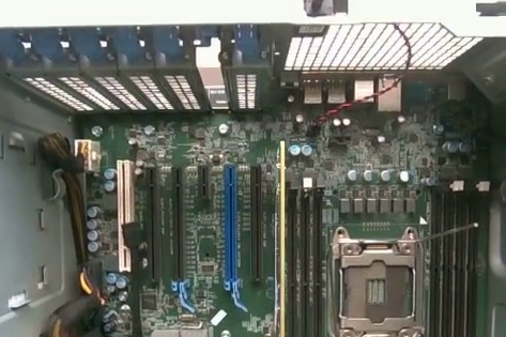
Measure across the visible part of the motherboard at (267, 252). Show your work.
True span ≈ 32.3 cm
Edge pixels: (90, 254), (486, 250)
Span in the image = √((486 − 90)² + (254 − 250)²) = 396 px
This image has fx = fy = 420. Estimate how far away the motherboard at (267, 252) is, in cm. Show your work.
Distance from the camera = focal length × true span ÷ span in the image = 420 × 32.3 ÷ 396 = 34.3 cm
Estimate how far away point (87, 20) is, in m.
0.183
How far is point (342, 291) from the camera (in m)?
0.337
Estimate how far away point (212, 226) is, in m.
0.340
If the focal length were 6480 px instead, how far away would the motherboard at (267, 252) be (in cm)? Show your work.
Distance from the camera = focal length × true span ÷ span in the image = 6480 × 32.3 ÷ 396 = 528.5 cm
